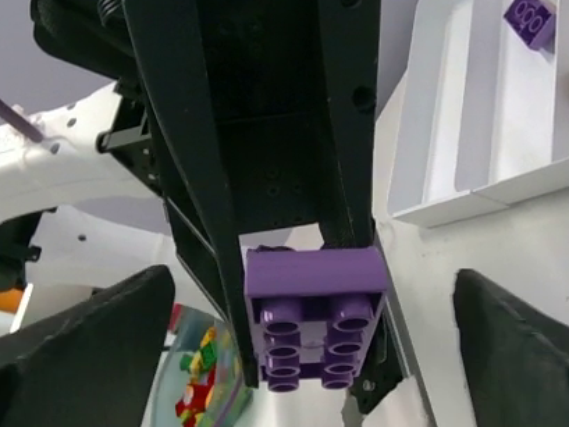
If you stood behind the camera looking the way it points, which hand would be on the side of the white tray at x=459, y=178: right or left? Right.
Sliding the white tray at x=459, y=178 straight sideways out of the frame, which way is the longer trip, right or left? Left.
